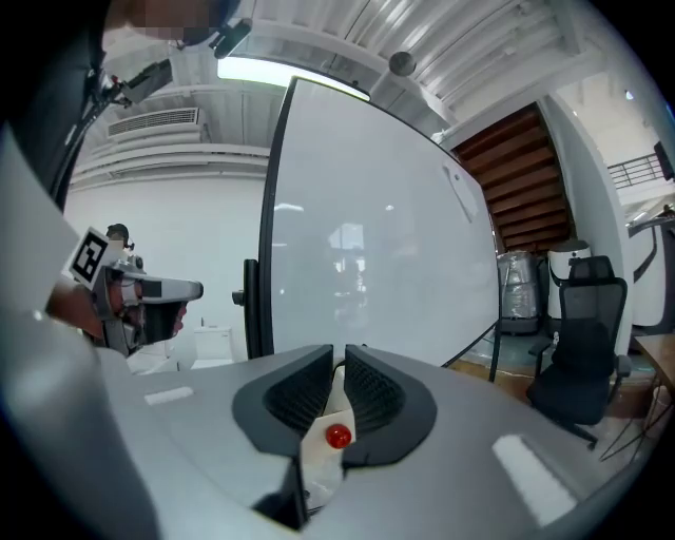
Q1. What's the distance from my viewpoint to the spot at column 443, row 216 in cm? Just the number.
A1. 47.2

Q2. Please identify which of the spot at column 464, row 265 and the spot at column 240, row 154 is nearest the camera.
A2. spot at column 464, row 265

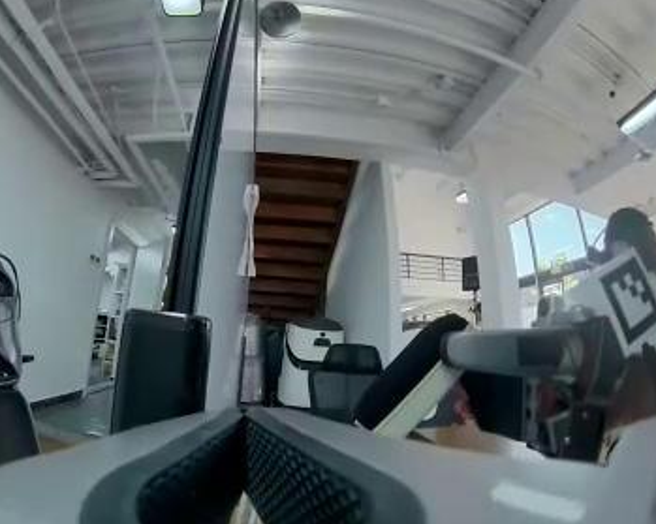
Q3. What's the distance from my viewpoint to the spot at column 320, row 38 in cm? Just the number.
A3. 154.8

Q4. Please identify which of the spot at column 124, row 66 and the spot at column 487, row 250 is nearest the camera.
A4. spot at column 124, row 66

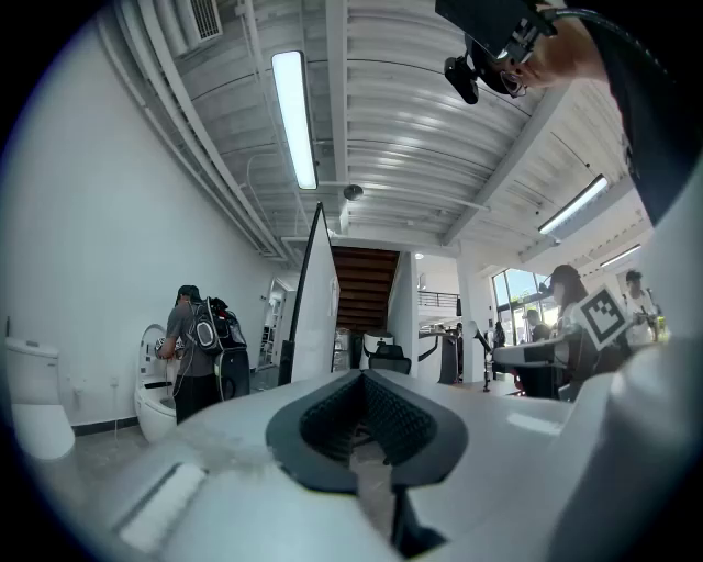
Q5. What's the distance from my viewpoint to the spot at column 409, row 270 in cm? Just the number.
A5. 263.3

Q6. Please identify which of the spot at column 298, row 137 and the spot at column 277, row 314 is nearest the camera.
A6. spot at column 298, row 137

